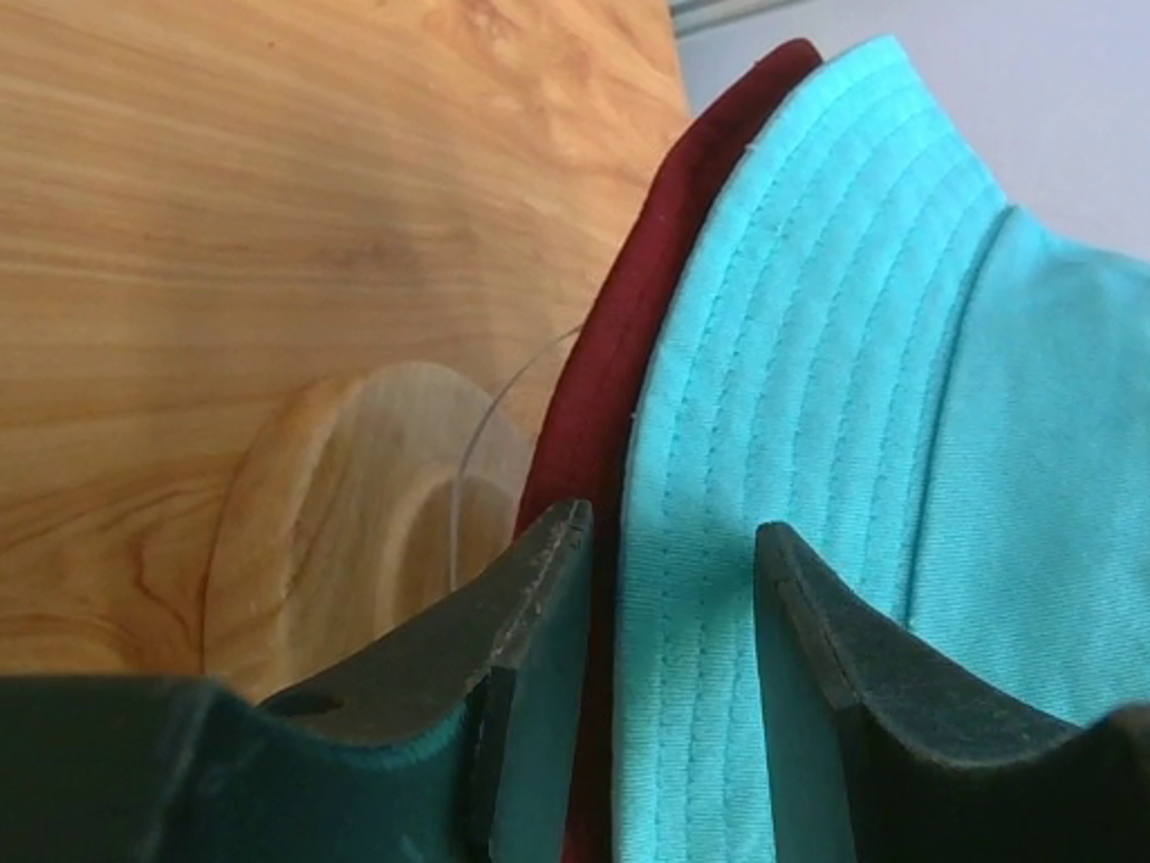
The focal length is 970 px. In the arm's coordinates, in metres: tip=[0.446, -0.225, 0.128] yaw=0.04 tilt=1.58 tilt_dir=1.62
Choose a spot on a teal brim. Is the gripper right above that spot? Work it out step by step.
Teal brim: at (718, 431)
Spot straight below the gripper: (647, 540)
Gap right in the image ~ 0.001 m
Gap up in the image ~ 0.019 m
Image right, in the arm's axes = (cos(yaw), sin(yaw)) = (cos(0.04), sin(0.04)) = (0.999, 0.040)
Image up, in the arm's axes = (-sin(yaw), cos(yaw)) = (-0.040, 0.999)
Move = gap right * image right + gap up * image up = 0.001 * (0.999, 0.040) + 0.019 * (-0.040, 0.999) = (0.000, 0.019) m
Goal = tip + move = (0.446, -0.225) + (0.000, 0.019) = (0.446, -0.206) m
Distance to move = sqrt(0.000**2 + 0.019**2) = 0.019 m
Lined up (within 0.02 m)? 0.019 < 0.02, so yes
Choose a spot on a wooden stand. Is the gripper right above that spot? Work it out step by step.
Wooden stand: at (362, 518)
Spot straight below the gripper: (647, 540)
Gap right in the image ~ 0.035 m (as if seen from straight overhead; perspective puts the point's pixel left of the landing spot)
Gap up in the image ~ 0.049 m
Image right, in the arm's axes = (cos(yaw), sin(yaw)) = (cos(0.04), sin(0.04)) = (0.999, 0.040)
Image up, in the arm's axes = (-sin(yaw), cos(yaw)) = (-0.040, 0.999)
Move = gap right * image right + gap up * image up = 0.035 * (0.999, 0.040) + 0.049 * (-0.040, 0.999) = (0.033, 0.050) m
Goal = tip + move = (0.446, -0.225) + (0.033, 0.050) = (0.479, -0.175) m
Distance to move = sqrt(0.033**2 + 0.050**2) = 0.060 m
Lined up (within 0.02 m)? 0.060 >= 0.02, so no
